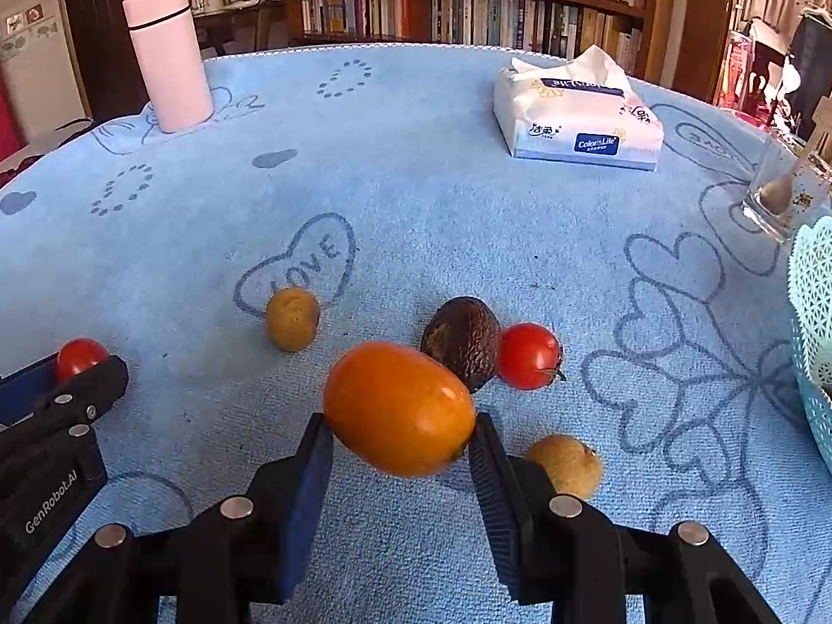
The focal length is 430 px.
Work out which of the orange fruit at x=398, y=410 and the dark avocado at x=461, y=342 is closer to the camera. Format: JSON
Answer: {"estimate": "orange fruit"}
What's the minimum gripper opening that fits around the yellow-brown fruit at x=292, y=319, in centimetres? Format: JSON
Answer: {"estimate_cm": 2.4}
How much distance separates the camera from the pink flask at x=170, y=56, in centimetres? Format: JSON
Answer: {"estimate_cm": 32.0}
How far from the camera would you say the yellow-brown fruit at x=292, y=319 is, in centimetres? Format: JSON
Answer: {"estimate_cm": 17.9}
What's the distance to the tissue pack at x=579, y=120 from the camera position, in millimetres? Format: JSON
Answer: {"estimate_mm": 270}
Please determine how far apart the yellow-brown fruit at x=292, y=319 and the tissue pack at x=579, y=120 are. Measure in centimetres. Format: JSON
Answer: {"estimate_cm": 24.4}
